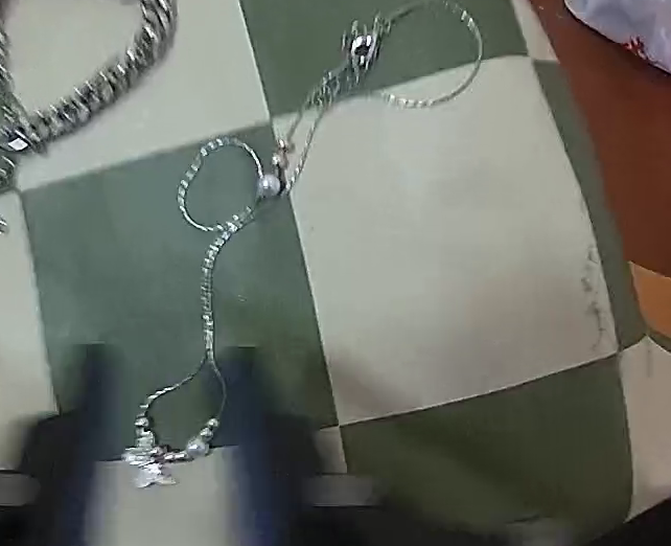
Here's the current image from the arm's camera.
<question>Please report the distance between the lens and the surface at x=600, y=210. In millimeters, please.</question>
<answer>165 millimeters</answer>
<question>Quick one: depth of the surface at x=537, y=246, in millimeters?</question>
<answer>162 millimeters</answer>
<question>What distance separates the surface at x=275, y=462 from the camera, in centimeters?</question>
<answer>9.6 centimeters</answer>
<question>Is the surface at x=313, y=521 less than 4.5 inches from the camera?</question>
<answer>yes</answer>
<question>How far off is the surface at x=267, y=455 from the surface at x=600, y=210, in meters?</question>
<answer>0.115 meters</answer>
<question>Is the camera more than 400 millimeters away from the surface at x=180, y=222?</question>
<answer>no</answer>
